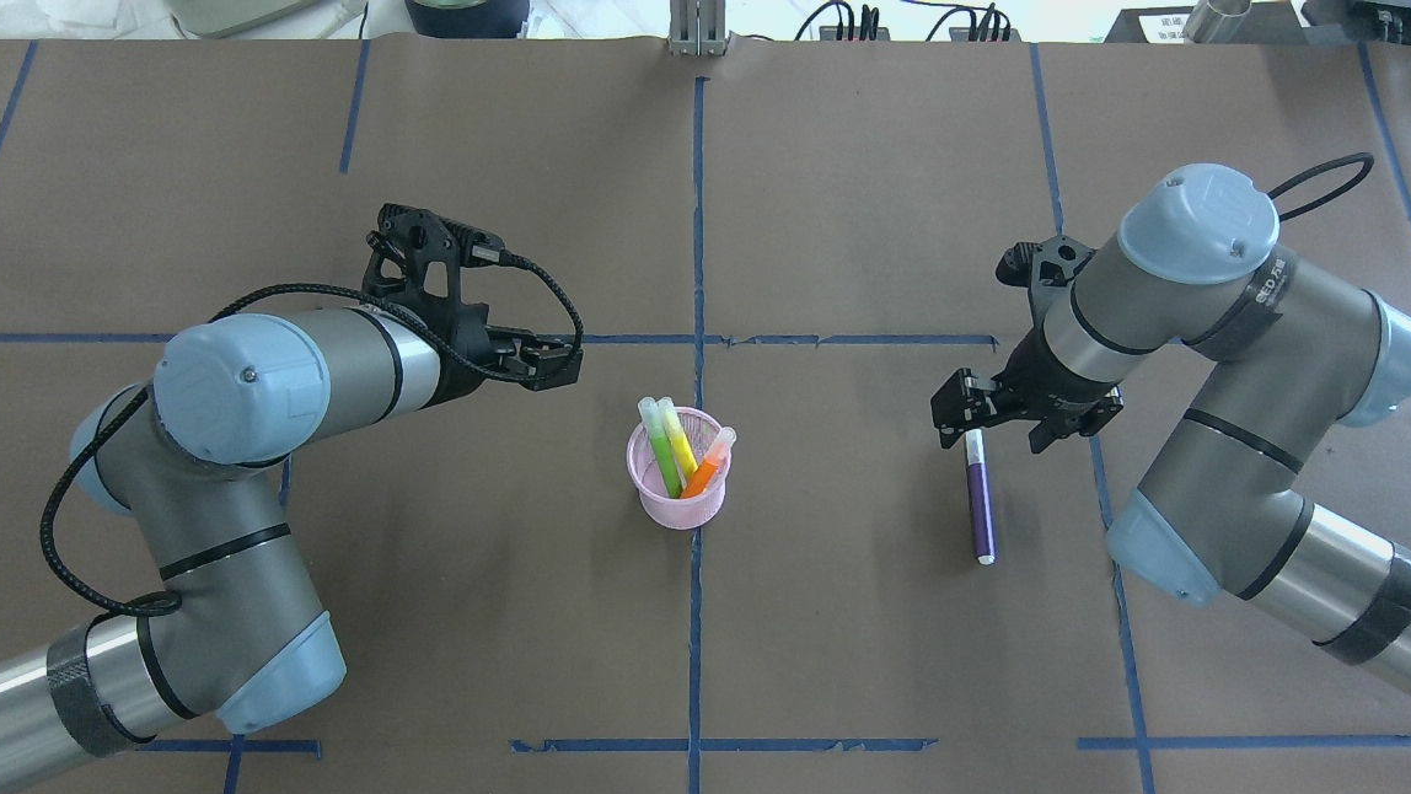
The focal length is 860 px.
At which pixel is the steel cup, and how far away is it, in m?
(1211, 21), 1.074 m
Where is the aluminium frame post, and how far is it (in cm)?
(697, 27), 99.4 cm
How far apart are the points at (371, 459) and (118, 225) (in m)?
0.409
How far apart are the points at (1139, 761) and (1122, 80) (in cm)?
76.8
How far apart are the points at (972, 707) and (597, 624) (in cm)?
34.6
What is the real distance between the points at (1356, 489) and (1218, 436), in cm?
45.4
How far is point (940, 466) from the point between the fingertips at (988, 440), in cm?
7.3
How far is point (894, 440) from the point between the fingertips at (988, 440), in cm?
9.9
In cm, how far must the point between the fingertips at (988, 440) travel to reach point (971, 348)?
14.3
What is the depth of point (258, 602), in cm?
51.2
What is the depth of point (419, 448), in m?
0.856
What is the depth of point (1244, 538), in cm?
52.5
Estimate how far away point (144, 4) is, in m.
1.185
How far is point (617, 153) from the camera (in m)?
0.980
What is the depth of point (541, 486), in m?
0.844
